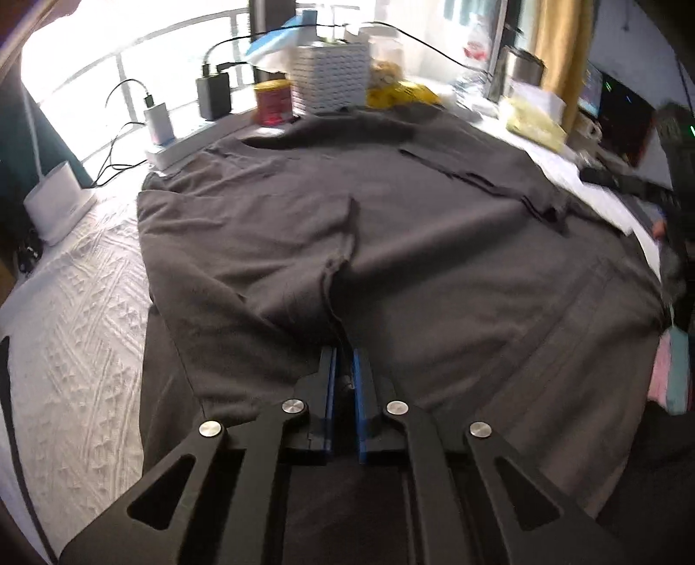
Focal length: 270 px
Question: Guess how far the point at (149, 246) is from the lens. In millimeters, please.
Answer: 157 mm.

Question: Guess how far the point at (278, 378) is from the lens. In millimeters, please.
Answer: 118 mm.

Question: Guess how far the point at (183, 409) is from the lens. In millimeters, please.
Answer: 103 mm.

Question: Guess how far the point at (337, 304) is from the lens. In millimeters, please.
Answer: 145 mm.

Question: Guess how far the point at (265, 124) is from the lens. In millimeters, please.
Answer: 307 mm.

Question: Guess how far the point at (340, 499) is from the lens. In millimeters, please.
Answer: 86 mm.

